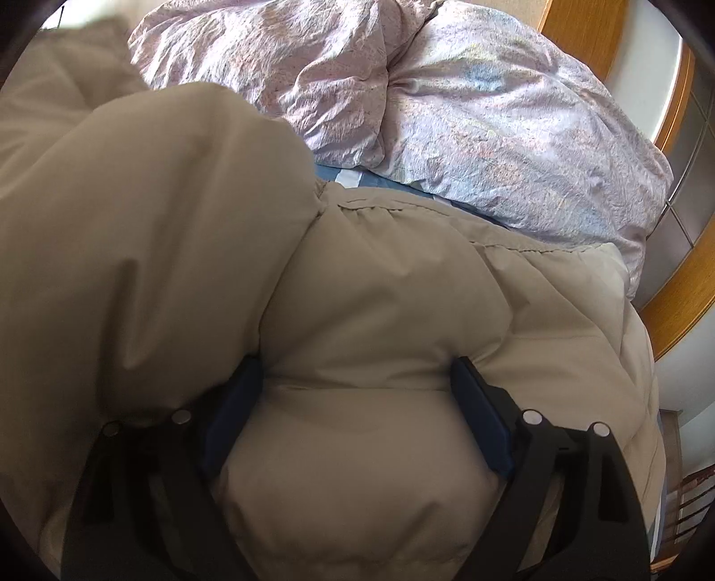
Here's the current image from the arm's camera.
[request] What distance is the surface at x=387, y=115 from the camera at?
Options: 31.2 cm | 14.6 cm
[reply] 31.2 cm
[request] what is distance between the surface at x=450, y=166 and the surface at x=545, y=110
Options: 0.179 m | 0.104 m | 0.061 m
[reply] 0.179 m
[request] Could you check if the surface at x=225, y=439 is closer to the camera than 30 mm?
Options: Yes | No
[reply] No
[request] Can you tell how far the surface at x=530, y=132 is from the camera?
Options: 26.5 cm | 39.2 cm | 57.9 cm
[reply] 26.5 cm
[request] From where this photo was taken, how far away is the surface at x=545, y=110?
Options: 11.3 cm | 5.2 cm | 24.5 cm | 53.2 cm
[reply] 24.5 cm
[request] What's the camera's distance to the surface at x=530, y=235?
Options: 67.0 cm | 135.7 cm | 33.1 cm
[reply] 33.1 cm
